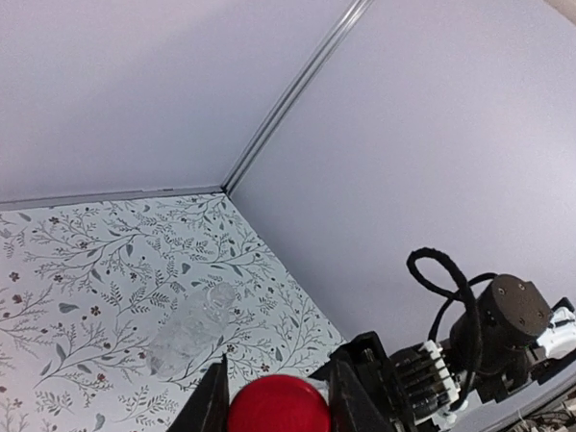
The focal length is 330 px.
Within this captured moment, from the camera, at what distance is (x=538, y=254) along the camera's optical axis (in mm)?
565

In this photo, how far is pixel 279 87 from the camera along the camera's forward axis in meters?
0.792

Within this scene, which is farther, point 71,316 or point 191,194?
point 191,194

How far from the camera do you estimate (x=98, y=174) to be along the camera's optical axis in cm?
58.5

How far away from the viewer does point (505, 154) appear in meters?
0.590

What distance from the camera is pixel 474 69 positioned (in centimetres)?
59.9

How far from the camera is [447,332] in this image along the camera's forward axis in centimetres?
68.1

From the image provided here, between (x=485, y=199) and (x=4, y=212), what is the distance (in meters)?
0.940

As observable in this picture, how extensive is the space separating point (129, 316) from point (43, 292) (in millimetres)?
144

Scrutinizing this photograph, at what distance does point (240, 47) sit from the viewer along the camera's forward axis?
0.602m

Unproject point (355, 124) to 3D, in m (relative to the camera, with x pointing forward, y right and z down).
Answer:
(0.765, 0.164, -0.221)

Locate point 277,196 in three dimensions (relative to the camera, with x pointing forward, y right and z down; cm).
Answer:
(90.3, -2.9, -5.3)

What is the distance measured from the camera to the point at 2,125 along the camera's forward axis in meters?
0.354

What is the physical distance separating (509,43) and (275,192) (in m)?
0.712

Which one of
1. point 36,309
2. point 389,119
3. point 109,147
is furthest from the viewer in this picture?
point 389,119

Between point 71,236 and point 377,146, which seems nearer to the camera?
point 71,236

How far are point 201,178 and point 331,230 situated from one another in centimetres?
37.2
